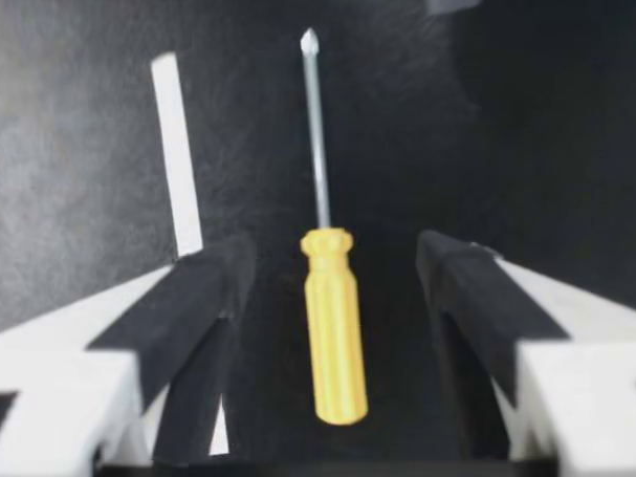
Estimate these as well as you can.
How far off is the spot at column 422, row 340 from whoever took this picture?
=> Roughly 255 mm.
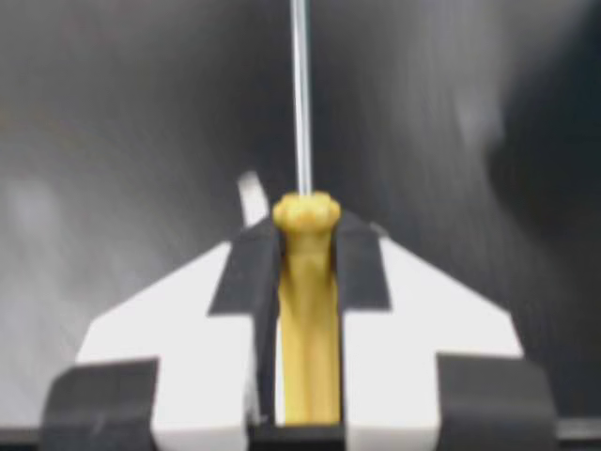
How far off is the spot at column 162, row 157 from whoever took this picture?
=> Roughly 294 mm.
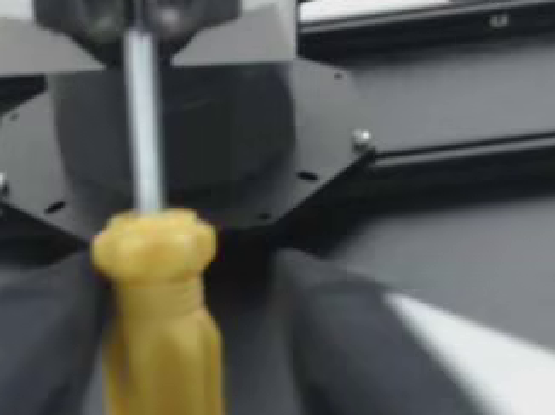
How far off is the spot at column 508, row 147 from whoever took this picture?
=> Roughly 589 mm.
